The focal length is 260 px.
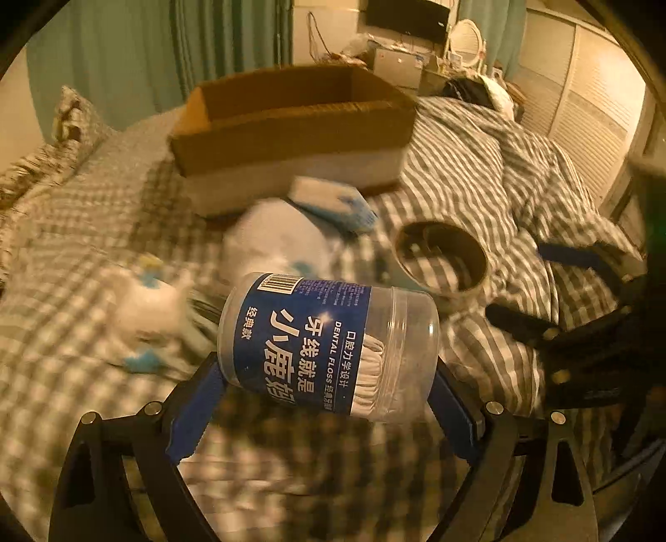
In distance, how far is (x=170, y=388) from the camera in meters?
0.127

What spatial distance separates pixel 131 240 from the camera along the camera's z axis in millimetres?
216

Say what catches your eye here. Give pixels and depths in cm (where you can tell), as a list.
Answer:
- open cardboard box (291,125): 16.7 cm
- clear dental floss jar (328,342)

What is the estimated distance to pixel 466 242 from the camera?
0.199 m

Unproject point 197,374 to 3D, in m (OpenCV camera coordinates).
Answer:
(-0.049, 0.035, 0.088)

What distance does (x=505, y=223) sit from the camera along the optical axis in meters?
0.266

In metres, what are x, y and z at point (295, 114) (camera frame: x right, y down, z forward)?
(-0.021, -0.127, 0.161)

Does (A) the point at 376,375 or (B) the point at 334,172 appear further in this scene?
(B) the point at 334,172

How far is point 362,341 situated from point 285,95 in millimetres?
350

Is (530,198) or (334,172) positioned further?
(530,198)

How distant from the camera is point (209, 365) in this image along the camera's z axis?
94 millimetres

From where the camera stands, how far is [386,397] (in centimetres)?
8.4

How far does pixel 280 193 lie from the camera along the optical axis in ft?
0.728

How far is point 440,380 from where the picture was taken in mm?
86

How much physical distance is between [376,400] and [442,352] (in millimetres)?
101

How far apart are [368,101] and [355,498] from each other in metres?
0.378

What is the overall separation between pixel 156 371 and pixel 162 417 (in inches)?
3.33

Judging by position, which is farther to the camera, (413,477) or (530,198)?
(530,198)
